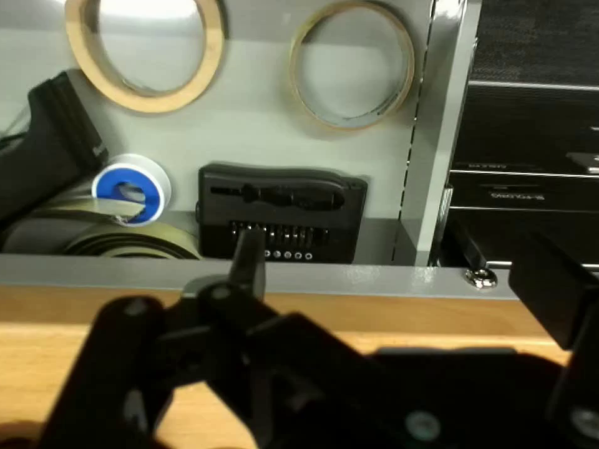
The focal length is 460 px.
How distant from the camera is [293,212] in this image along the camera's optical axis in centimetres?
36.8

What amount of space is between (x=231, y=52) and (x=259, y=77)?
1.01 inches

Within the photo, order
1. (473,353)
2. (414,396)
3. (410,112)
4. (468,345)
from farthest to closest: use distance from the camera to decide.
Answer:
(410,112)
(468,345)
(473,353)
(414,396)

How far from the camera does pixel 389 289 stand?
301mm

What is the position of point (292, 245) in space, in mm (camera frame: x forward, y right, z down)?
(383, -5, 18)

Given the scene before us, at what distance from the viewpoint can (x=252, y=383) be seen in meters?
0.099

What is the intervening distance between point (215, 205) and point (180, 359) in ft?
0.850

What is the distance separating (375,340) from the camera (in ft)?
0.848

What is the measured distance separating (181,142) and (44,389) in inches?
7.49

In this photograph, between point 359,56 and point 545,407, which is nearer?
point 545,407

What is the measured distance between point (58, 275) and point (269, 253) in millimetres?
156

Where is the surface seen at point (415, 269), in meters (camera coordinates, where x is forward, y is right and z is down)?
(0.323, 0.083, 0.032)

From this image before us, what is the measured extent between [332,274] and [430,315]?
7.0 centimetres

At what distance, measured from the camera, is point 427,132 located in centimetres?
31.2

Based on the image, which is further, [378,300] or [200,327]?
[378,300]

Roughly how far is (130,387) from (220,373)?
37mm

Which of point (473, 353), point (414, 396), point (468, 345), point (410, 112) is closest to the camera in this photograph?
point (414, 396)

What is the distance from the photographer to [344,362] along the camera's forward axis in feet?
0.271

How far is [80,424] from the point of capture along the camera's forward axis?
0.075m

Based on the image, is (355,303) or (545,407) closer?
(545,407)

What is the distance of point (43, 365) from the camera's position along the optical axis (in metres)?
0.272

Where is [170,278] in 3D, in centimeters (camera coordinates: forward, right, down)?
(30.5, -8.5, 3.6)

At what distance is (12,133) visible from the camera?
13.59 inches
